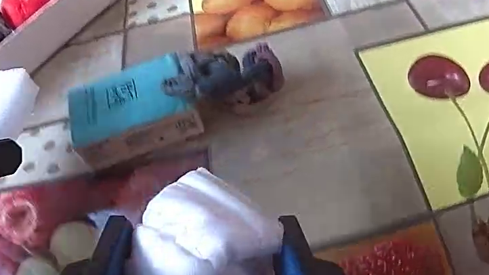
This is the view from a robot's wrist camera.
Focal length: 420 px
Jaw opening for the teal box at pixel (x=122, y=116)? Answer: 6.2 centimeters
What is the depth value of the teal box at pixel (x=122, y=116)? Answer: 22.4 centimeters
